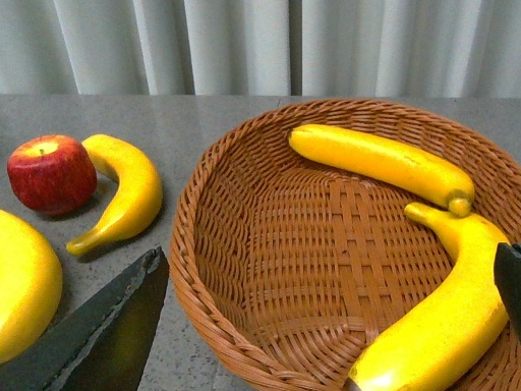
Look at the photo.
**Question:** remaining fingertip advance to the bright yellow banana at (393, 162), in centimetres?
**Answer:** 24.4 centimetres along the approach axis.

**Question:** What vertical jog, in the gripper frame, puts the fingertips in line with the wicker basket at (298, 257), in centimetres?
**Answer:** It's 14.9 centimetres down in the gripper's frame.

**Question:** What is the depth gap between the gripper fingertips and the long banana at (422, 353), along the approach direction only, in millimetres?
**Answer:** The long banana at (422, 353): 52 millimetres.

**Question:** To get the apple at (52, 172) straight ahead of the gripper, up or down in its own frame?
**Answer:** You'd move down.

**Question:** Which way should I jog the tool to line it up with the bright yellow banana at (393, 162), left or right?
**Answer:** My answer: right.

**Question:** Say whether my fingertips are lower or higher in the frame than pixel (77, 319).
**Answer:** In the frame, the fingertips appear higher than pixel (77, 319).

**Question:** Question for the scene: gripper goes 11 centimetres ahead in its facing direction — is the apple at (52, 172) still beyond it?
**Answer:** yes

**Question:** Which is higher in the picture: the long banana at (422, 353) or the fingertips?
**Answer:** The fingertips are higher in the picture.

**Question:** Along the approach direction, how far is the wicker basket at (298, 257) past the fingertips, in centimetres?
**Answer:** Roughly 16.0 centimetres ahead of the tips.

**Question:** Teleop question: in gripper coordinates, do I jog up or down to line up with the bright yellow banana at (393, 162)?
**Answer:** It's down in the gripper's frame.

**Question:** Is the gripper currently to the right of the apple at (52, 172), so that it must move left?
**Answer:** yes

